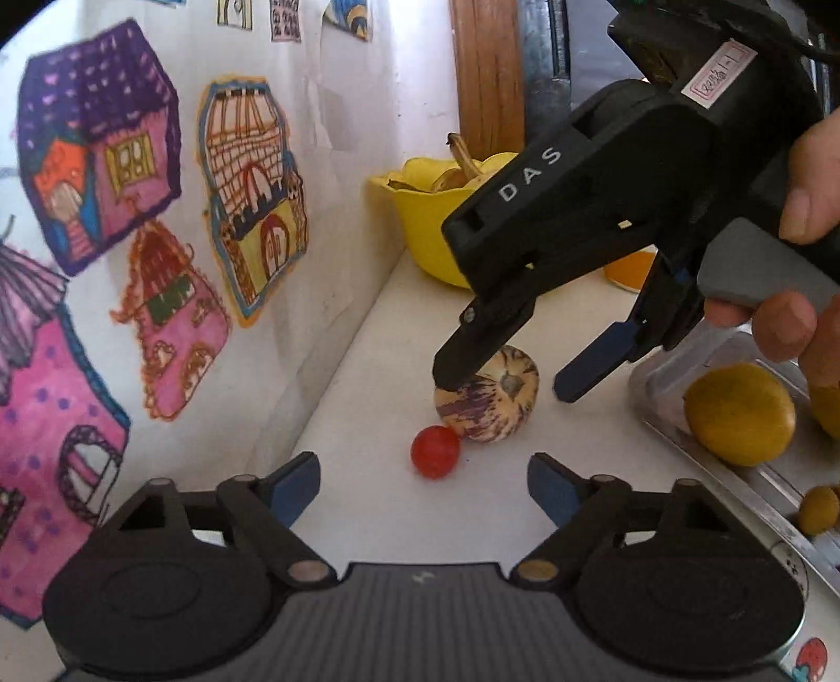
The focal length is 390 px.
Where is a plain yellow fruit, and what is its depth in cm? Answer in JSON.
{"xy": [739, 411], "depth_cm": 14.1}
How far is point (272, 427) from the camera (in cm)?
17.4
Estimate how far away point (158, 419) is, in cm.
9.7
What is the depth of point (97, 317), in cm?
7.4
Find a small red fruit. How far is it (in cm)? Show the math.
Position in the image: (436, 448)
Edges: (415, 467), (457, 436)
Apparent size = sqrt((457 - 415)**2 + (467 - 436)**2) = 52 px
Real size ~ 2.4 cm
Depth = focal length * real size / apparent size = 390 * 2.4 / 52 = 18.0 cm
